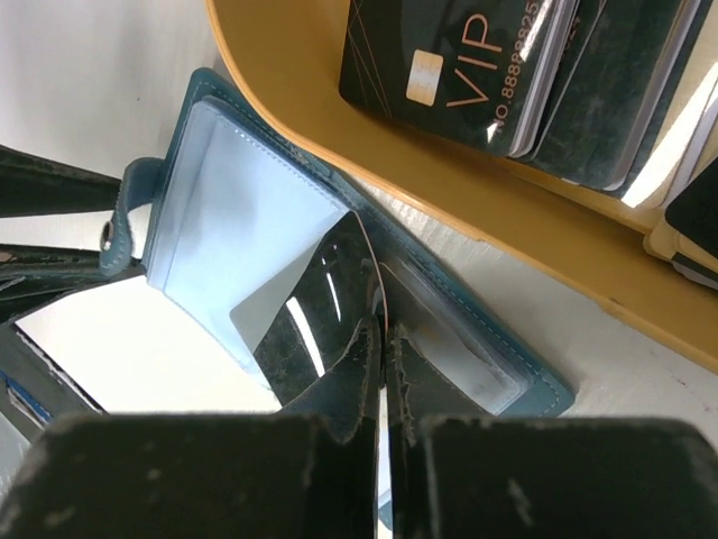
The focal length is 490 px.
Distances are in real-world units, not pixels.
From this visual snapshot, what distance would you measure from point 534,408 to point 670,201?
0.073m

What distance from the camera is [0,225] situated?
304 millimetres

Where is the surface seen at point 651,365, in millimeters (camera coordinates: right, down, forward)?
(78, 26, 124)

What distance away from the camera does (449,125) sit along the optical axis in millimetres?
111

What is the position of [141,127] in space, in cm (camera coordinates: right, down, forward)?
(-8.9, -5.8, 20.4)

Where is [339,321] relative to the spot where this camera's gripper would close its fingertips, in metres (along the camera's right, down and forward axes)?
(-0.015, 0.000, 0.016)

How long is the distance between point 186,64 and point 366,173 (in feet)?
0.373

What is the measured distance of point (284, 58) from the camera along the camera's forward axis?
0.393 feet

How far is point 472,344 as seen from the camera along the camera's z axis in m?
0.144

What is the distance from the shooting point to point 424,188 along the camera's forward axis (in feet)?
0.333

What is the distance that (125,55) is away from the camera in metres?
0.195

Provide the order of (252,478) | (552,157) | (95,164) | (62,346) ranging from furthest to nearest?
(62,346)
(95,164)
(552,157)
(252,478)

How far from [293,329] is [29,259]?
0.086m

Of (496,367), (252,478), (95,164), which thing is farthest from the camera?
(95,164)

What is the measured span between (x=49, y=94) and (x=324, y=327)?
0.176m

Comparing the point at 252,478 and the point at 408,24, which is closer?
the point at 252,478

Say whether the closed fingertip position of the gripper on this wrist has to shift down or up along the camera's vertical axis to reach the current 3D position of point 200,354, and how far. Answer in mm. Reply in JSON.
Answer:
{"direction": "down", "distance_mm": 23}

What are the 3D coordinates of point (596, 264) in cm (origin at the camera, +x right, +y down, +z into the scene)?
(4.7, -0.1, 9.2)

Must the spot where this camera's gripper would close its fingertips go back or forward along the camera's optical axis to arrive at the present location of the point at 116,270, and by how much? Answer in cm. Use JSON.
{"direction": "forward", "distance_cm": 2.8}

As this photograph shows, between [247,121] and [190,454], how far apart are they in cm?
14.8

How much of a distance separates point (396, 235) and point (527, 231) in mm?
58

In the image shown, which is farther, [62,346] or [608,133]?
[62,346]

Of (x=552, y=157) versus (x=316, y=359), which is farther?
(x=316, y=359)

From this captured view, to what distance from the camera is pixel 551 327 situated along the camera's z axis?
0.136 meters

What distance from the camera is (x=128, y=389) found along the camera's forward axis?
29.2 centimetres

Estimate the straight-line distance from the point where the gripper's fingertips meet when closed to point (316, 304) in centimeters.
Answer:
3.2

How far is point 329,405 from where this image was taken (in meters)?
0.081
